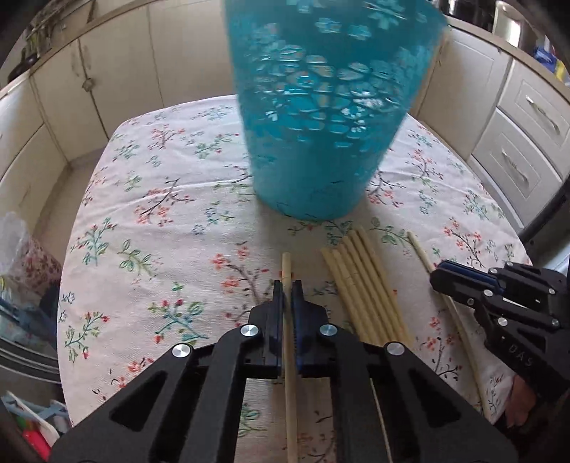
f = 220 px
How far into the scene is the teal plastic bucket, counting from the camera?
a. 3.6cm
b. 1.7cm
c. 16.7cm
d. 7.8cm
d

